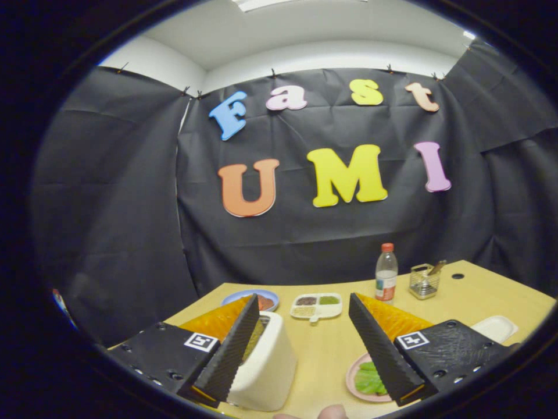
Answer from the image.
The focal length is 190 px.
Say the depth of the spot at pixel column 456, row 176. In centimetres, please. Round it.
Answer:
65
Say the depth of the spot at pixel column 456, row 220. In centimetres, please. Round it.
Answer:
65
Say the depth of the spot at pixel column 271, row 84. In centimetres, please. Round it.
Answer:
93
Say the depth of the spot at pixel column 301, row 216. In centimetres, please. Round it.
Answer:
86
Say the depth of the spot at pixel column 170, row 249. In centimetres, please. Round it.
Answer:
82
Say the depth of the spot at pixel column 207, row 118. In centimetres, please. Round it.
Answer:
98
